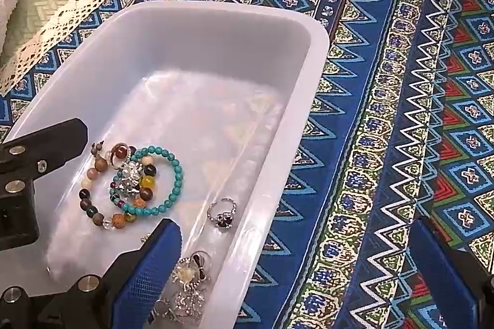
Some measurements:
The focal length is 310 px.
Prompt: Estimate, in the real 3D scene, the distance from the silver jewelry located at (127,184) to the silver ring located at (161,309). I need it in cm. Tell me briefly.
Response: Close to 9.6 cm.

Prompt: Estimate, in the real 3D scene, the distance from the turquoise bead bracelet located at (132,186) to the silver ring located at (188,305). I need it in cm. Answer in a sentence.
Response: I get 9.6 cm.

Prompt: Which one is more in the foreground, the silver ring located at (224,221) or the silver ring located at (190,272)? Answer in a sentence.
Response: The silver ring located at (190,272) is closer to the camera.

